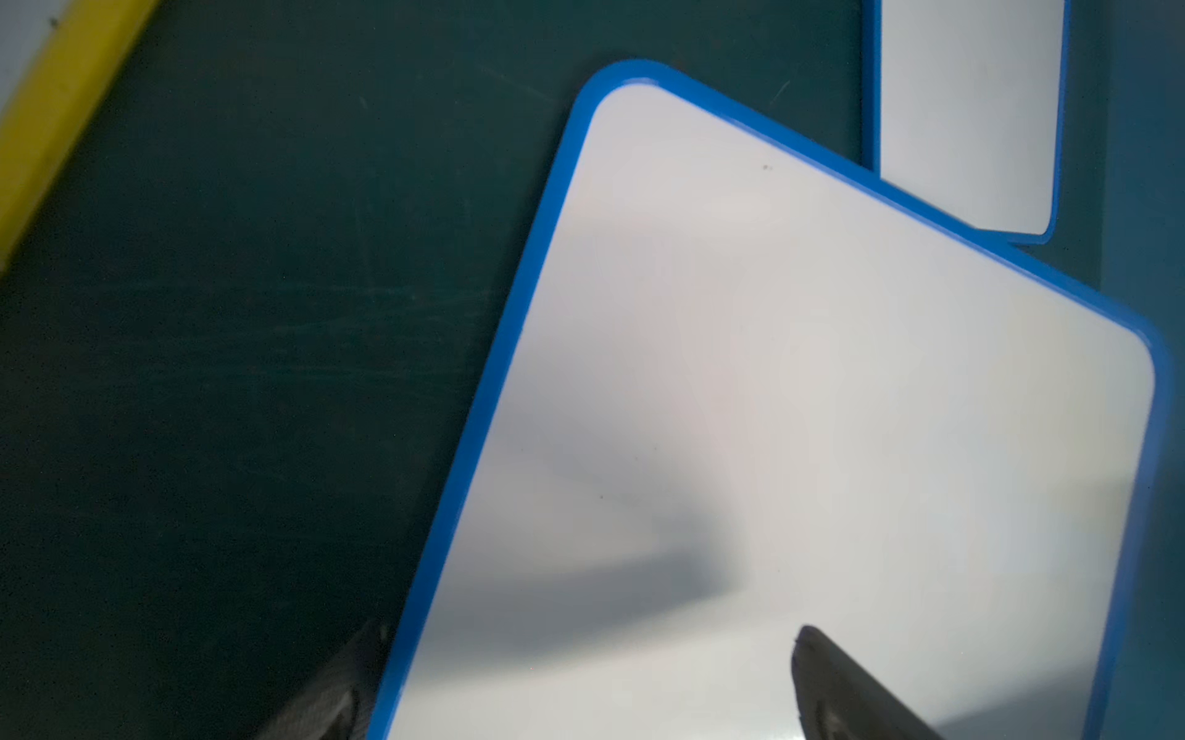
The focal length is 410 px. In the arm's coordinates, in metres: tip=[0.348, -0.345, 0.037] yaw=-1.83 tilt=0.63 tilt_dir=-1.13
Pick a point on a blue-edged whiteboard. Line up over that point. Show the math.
Blue-edged whiteboard: at (808, 412)
Where the gripper would land: (547, 576)
Error right in the image ≈ 0.088 m
Error up in the image ≈ 0.038 m
Image right, in the arm's axes = (cos(yaw), sin(yaw)) = (cos(-1.83), sin(-1.83)) = (-0.256, -0.967)
Image up, in the arm's axes = (-sin(yaw), cos(yaw)) = (0.967, -0.256)
Move = error right × image right + error up × image up = 0.088 × (-0.256, -0.967) + 0.038 × (0.967, -0.256) = (0.014, -0.095) m
Goal = tip + move = (0.348, -0.345) + (0.014, -0.095) = (0.362, -0.440) m
Length of the move = √(0.014² + (-0.095)²) = 0.096 m
Lined up before the move (within 0.02 m)? 0.096 ≥ 0.02, so no
